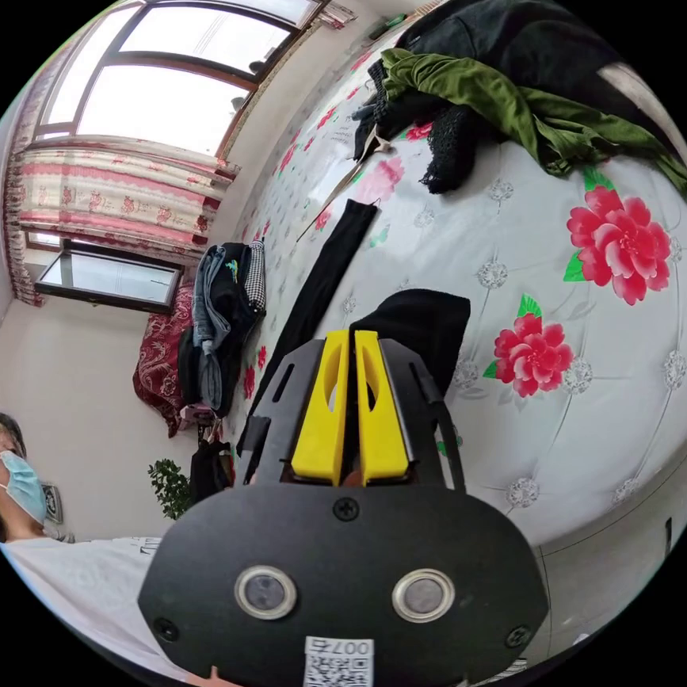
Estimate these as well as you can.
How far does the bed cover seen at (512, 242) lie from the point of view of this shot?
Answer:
The estimated depth of the bed cover seen at (512, 242) from the camera is 217 mm.
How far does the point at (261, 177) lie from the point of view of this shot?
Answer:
The estimated depth of the point at (261, 177) from the camera is 1458 mm.
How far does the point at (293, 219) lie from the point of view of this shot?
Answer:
The estimated depth of the point at (293, 219) from the camera is 777 mm.
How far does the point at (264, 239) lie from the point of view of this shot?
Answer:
The estimated depth of the point at (264, 239) from the camera is 1082 mm.
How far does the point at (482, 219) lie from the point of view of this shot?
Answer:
The estimated depth of the point at (482, 219) from the camera is 247 mm.
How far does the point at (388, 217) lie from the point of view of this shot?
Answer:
The estimated depth of the point at (388, 217) from the camera is 389 mm.
